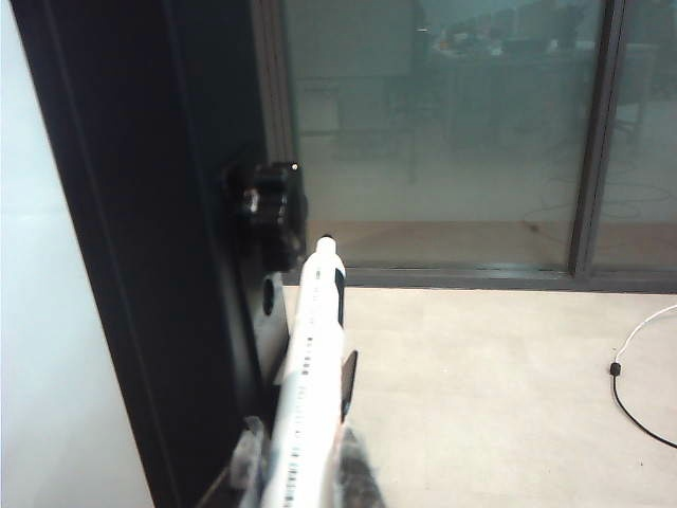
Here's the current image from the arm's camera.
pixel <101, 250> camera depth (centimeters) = 9.2
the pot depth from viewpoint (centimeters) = not in this picture
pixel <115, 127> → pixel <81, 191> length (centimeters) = 1.6
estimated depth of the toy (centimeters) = not visible
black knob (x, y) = <270, 207>
